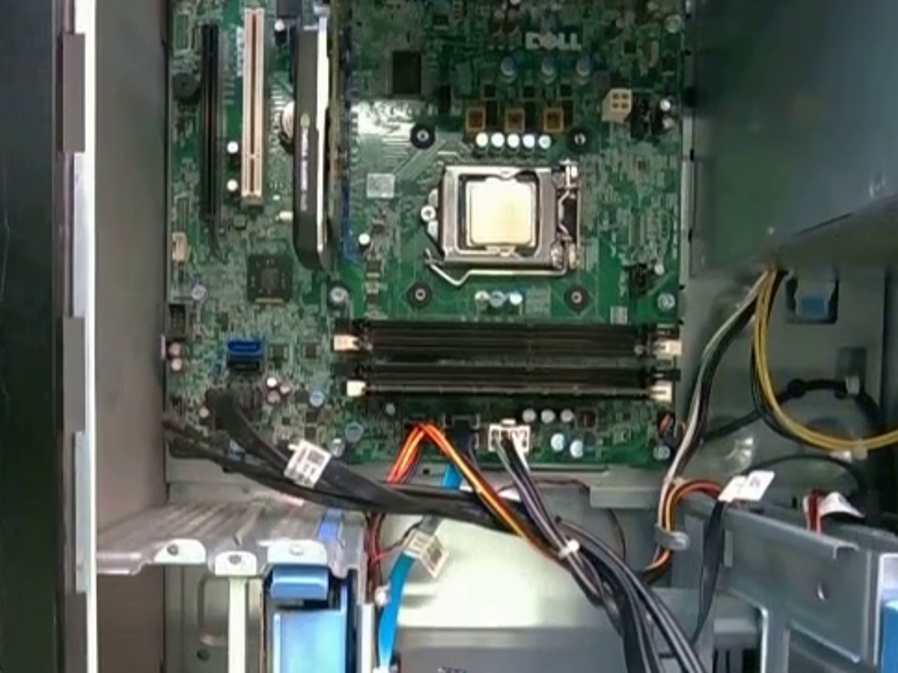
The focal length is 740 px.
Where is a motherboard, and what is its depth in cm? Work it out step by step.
Location: (425, 171)
Endpoints: (171, 215), (679, 223)
Size in the image = sqrt((679 - 171)^2 + (223 - 215)^2) = 508 px
True size ≈ 24.5 cm
Depth = focal length * true size / size in the image = 740 * 24.5 / 508 = 35.7 cm
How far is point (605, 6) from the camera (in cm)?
34.7
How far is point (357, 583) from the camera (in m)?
0.231
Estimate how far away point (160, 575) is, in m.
0.365
